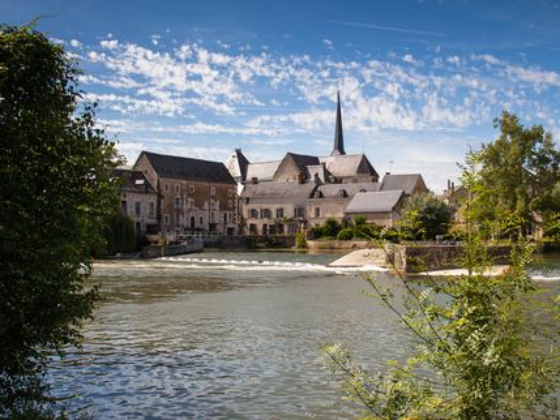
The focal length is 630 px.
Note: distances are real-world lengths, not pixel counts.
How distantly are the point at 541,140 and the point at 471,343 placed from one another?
54.2 m

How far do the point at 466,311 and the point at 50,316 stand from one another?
5.68 meters

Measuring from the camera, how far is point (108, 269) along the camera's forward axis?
4386 centimetres

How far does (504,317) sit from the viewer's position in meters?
7.02

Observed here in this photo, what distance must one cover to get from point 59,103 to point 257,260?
44786 millimetres

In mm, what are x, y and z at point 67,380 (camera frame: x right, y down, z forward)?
(-3880, 3116, 11793)

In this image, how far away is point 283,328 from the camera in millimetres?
17919

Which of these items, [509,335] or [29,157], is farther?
[29,157]

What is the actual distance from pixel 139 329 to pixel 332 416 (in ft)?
31.2

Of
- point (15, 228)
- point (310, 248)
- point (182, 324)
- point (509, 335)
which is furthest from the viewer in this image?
point (310, 248)

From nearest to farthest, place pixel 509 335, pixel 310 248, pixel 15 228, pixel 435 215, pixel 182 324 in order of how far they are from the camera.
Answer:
pixel 509 335 → pixel 15 228 → pixel 182 324 → pixel 435 215 → pixel 310 248

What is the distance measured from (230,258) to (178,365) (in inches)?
1725

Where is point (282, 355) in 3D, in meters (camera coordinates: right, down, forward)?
(0.06, 3.21, 13.93)

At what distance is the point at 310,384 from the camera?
37.4ft

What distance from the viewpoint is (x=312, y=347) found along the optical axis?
1481cm

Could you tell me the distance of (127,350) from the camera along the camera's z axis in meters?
14.7

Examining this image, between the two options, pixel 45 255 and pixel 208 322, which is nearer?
pixel 45 255

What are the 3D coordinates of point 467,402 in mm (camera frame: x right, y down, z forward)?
(2072, 2124, 6831)

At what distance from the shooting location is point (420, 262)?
7.98 meters

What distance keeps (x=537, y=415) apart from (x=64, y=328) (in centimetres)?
698

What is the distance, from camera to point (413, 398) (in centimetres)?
727

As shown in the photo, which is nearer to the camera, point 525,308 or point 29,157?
point 525,308

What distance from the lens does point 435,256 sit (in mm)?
43122
